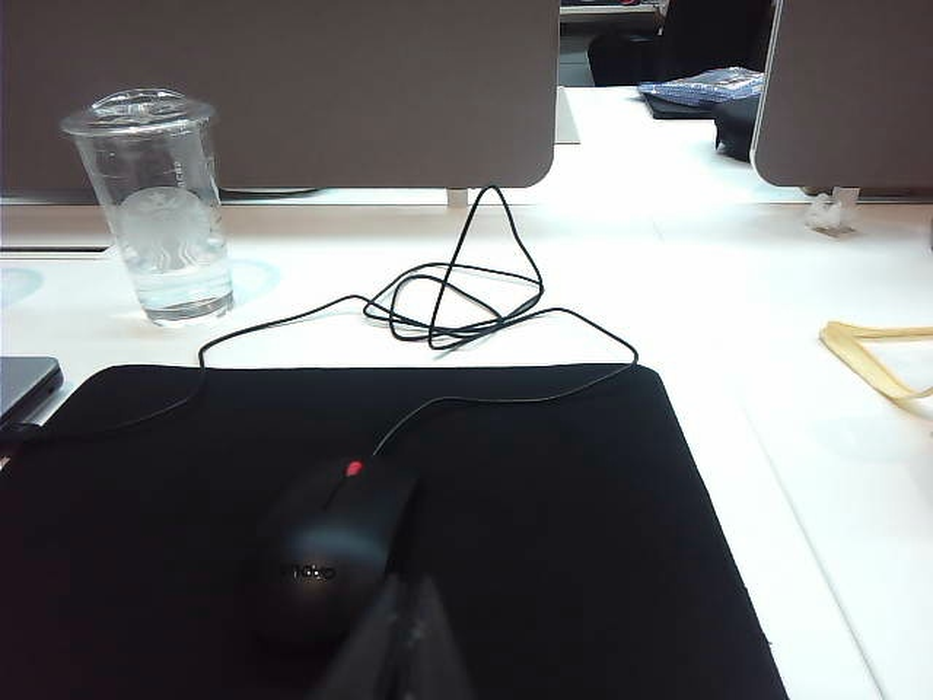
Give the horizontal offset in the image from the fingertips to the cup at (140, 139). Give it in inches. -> Estimate: 8.2 inches to the left.
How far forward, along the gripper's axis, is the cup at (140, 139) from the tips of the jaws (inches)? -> Around 14.0 inches forward.
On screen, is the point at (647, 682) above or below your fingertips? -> In the shot, the point at (647, 682) is below the fingertips.
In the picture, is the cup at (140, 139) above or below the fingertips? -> The cup at (140, 139) appears above the fingertips in the picture.
